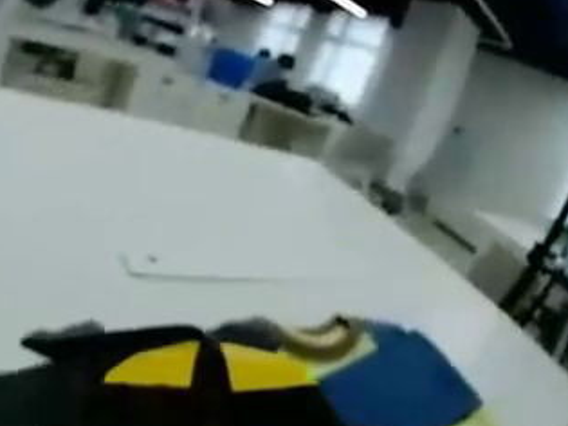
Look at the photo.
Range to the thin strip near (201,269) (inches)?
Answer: 16.4 in, roughly.
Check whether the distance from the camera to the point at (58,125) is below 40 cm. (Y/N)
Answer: N
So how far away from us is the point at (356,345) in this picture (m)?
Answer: Roughly 0.391 m from the viewpoint.
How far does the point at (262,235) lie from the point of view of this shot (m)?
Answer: About 0.568 m.
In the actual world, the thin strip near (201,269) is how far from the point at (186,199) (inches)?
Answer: My estimate is 7.2 in.
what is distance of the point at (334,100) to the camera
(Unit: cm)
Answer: It's 417.3 cm away.
